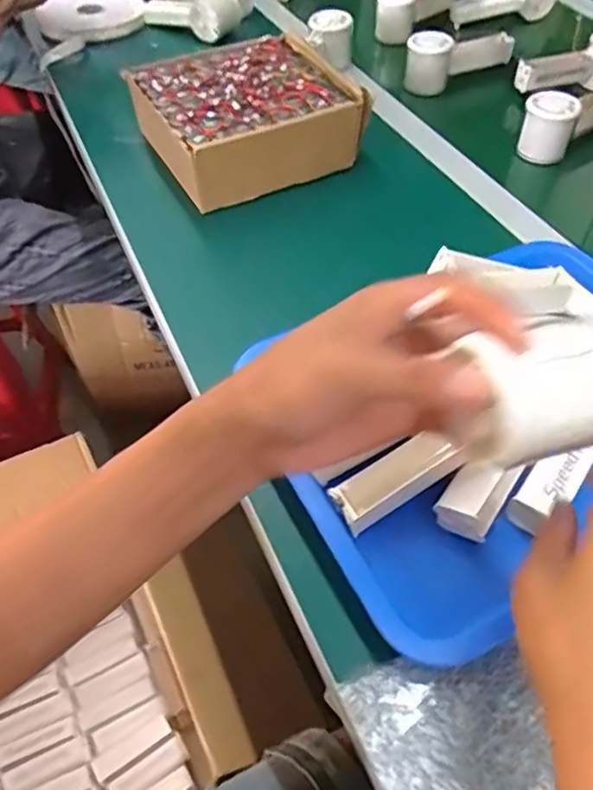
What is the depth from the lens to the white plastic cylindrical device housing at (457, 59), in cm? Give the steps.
Opposite edges: (406, 54), (511, 57)
True size across the line of sight ≈ 14.4 cm
Size in the image = √((511 - 406)² + (57 - 54)²) = 105 px
Focal length ≈ 620 px
Depth = focal length · true size / size in the image = 620 · 14.4 / 105 = 85.0 cm
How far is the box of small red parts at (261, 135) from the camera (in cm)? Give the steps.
Opposite edges: (156, 154), (364, 88)
True size across the line of sight ≈ 24.2 cm
Size in the image = √((364 - 156)² + (154 - 88)²) = 218 px
Depth = focal length · true size / size in the image = 620 · 24.2 / 218 = 68.8 cm
